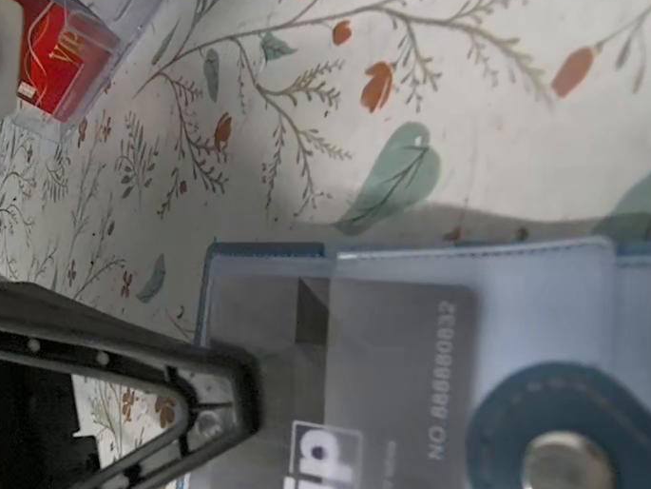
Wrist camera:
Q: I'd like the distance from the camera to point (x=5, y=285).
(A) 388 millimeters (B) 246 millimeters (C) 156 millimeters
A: (C)
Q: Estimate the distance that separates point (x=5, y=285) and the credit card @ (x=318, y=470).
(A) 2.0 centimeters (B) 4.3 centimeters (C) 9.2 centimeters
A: (C)
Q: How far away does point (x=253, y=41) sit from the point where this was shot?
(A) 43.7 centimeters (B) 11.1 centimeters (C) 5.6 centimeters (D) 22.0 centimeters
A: (D)
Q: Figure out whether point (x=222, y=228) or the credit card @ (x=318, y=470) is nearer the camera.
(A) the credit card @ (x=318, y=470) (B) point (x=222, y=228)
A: (A)
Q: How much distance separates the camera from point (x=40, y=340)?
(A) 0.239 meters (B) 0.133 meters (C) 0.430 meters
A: (B)
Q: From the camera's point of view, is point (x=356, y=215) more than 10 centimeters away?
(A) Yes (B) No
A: (A)
